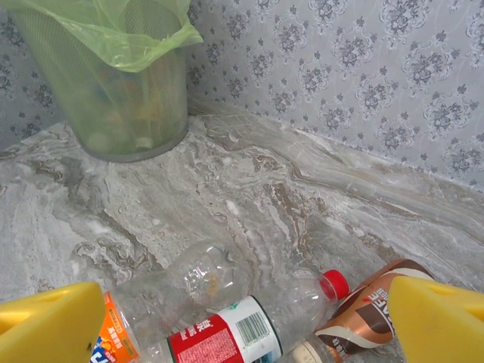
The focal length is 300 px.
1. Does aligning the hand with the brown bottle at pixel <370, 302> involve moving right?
yes
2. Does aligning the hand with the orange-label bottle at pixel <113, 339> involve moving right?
no
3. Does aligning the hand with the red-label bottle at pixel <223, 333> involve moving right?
no
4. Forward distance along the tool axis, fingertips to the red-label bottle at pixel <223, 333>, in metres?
0.112 metres
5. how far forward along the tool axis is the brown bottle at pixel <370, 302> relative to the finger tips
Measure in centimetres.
14.3 centimetres
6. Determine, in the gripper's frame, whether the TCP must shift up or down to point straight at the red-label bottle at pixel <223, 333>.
down
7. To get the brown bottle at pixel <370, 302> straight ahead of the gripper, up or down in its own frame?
down
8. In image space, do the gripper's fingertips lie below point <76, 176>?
yes
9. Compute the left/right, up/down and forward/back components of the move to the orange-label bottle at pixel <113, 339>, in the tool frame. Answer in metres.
left by 0.113 metres, down by 0.162 metres, forward by 0.103 metres
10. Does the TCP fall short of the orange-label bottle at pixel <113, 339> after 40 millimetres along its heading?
yes
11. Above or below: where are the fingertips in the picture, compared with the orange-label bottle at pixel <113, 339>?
above
